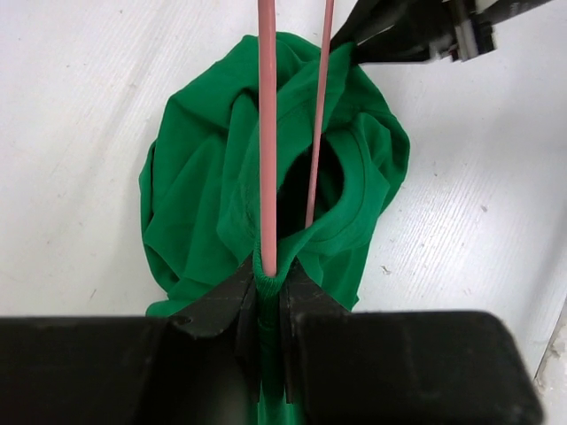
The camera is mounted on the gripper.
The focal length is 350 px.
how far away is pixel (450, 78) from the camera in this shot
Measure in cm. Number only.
36.1

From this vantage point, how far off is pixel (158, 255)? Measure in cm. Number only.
29.5

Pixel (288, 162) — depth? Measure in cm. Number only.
17.7

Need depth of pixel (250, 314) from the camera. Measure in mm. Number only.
82

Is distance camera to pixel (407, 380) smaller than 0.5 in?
No.

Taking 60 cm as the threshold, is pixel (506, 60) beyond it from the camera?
No.

